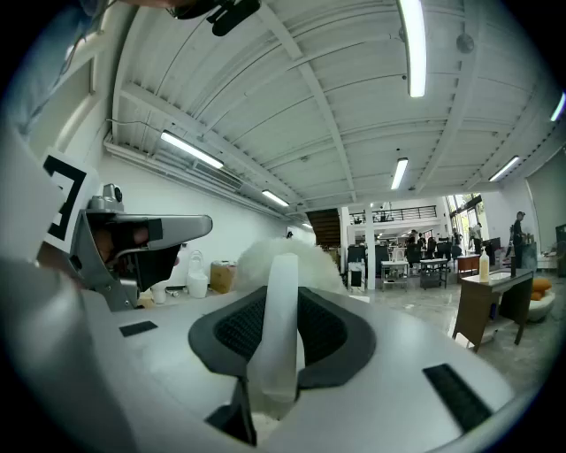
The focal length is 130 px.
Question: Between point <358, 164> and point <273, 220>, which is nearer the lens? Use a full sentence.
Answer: Comparing how far point <273, 220> and point <358, 164> are from the camera, the nearer is point <358, 164>.

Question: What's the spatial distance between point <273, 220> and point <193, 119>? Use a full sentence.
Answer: The distance of point <273, 220> from point <193, 119> is about 4.36 m.

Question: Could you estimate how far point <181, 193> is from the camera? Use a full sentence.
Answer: Measured from the camera, point <181, 193> is 2.74 m away.

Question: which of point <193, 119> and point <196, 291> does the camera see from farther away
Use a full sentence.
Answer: Given point <193, 119> and point <196, 291>, the farther one from the lens is point <196, 291>.

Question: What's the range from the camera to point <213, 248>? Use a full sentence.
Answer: The estimated depth of point <213, 248> from the camera is 3.30 m.

